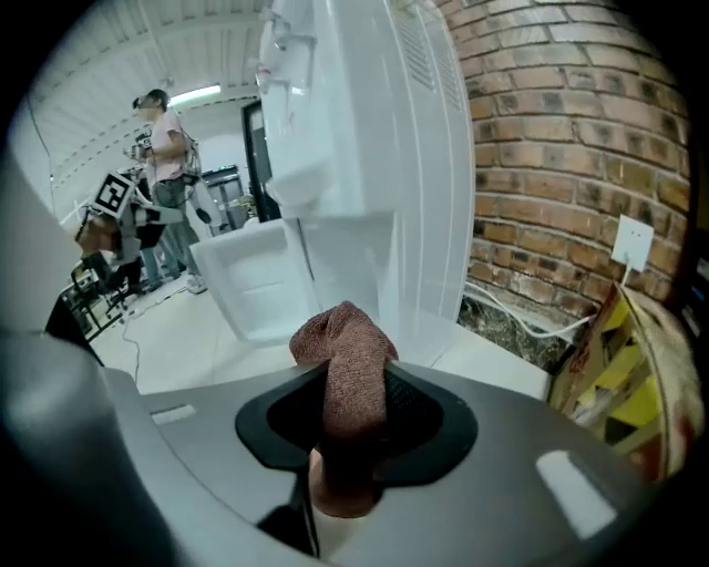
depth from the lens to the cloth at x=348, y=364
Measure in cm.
8.6 cm
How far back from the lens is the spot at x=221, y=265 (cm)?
38.2 cm
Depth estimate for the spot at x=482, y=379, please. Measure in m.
0.333 m
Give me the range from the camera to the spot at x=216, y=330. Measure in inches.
25.5 in
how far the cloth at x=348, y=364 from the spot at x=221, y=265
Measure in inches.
18.8 in
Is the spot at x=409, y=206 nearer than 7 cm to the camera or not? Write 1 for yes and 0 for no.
0
